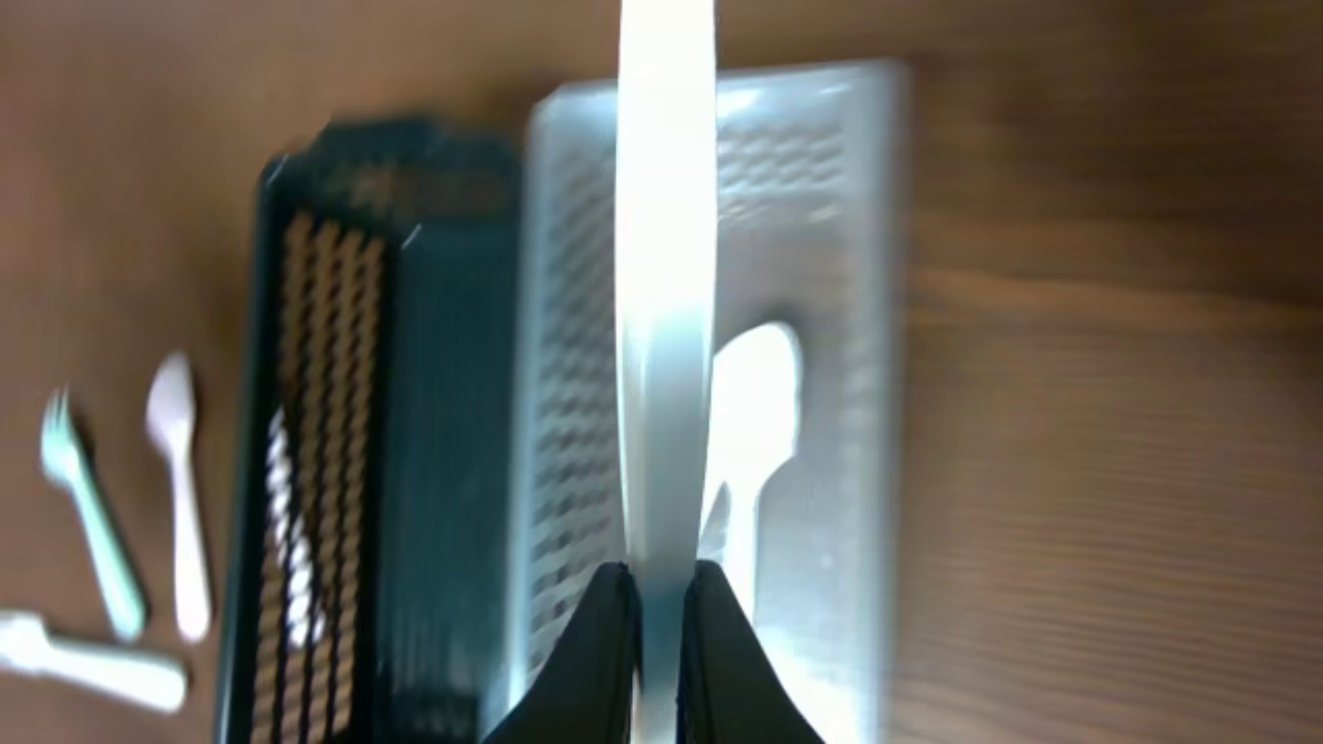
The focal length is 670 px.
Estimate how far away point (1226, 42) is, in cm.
26.5
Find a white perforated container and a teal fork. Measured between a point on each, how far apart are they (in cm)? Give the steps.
White perforated container: at (811, 127), depth ≈ 23.8 cm
Teal fork: at (67, 466), depth ≈ 40.8 cm
Difference across the image ≈ 44.2 cm
Depth difference = 40.8 − 23.8 = 17.0 cm
Distance = √(difference across the image² + depth difference²) = √(44.2² + 17.0²) = 47.4 cm
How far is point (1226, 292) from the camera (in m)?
0.259
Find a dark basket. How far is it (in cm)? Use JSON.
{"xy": [360, 643], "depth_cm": 33.2}
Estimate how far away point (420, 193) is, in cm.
33.1
